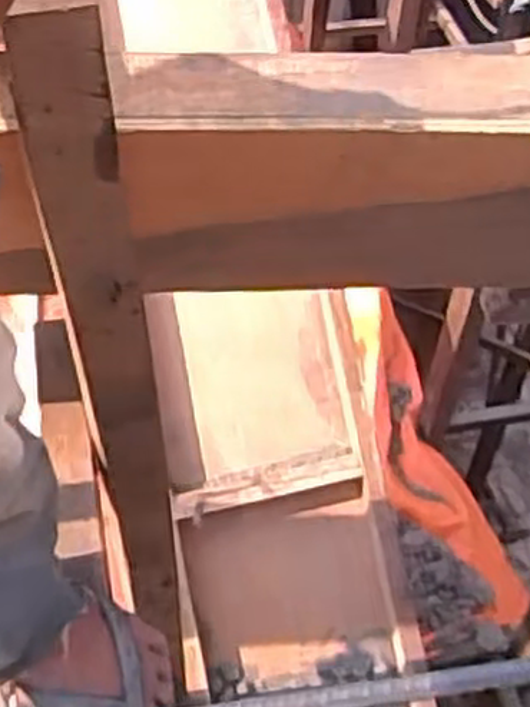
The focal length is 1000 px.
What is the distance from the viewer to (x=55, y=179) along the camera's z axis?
2.313ft

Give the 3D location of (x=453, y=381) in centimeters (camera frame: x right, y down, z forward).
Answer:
(41.8, 5.7, 224.9)

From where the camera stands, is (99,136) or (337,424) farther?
(337,424)

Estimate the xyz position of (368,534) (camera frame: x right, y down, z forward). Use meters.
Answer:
(0.183, 0.312, 1.825)

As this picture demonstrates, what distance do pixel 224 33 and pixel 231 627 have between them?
3.706ft

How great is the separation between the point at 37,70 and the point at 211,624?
53.63 inches

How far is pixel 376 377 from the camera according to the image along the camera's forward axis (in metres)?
2.382

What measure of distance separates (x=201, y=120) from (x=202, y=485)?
1.152 meters

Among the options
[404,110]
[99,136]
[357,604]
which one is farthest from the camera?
[357,604]

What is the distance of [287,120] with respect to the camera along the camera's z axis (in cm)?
74.7

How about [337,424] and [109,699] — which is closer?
[109,699]

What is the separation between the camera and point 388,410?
7.698ft

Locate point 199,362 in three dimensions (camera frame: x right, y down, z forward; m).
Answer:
(-0.120, 0.014, 1.853)

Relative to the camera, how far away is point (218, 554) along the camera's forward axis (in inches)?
74.04

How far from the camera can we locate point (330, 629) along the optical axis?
1.814 metres

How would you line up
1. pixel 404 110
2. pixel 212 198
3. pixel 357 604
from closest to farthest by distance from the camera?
1. pixel 404 110
2. pixel 212 198
3. pixel 357 604

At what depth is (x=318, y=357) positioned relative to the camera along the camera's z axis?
1866 mm

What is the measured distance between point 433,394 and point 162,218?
1437 mm

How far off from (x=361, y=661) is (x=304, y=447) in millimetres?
365

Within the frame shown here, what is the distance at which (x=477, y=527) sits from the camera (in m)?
2.180

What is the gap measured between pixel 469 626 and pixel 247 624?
1.490 feet

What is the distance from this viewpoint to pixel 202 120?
28.85 inches

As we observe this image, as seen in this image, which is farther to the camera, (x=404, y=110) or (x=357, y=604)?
(x=357, y=604)
